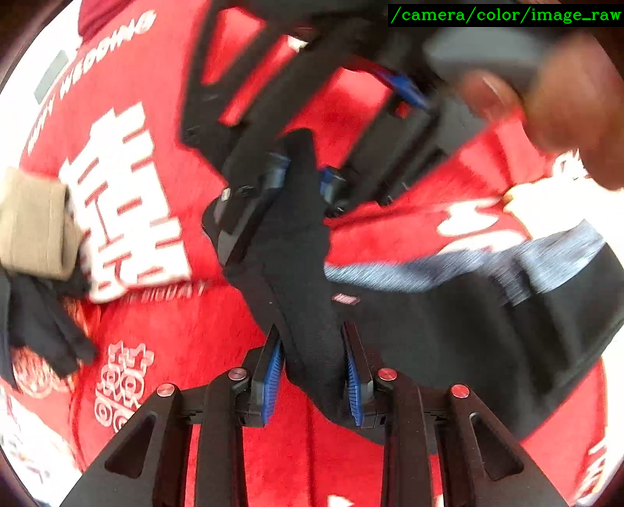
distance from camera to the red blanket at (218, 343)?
30.0 cm
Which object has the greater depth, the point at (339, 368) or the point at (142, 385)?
the point at (142, 385)
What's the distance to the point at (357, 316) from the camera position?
15.5 cm
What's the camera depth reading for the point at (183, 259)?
35.9 cm
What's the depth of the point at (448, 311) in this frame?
15.9 cm
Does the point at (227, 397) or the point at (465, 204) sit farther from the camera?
the point at (465, 204)
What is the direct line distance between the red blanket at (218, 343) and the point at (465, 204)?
40.3 cm
